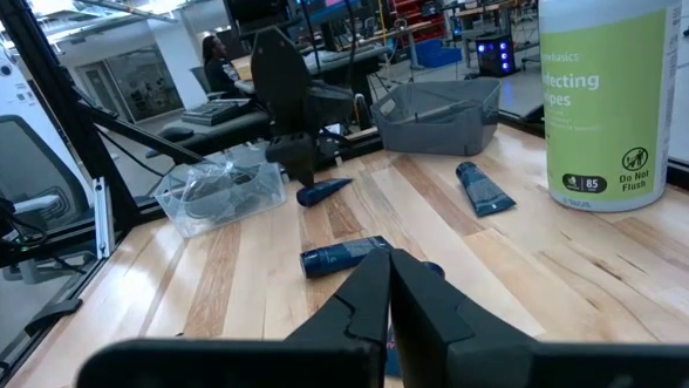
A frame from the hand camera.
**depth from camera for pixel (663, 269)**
roughly 0.301 m

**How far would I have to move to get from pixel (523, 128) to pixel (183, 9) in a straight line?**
roughly 5.058 m

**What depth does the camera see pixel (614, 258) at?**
roughly 0.326 m

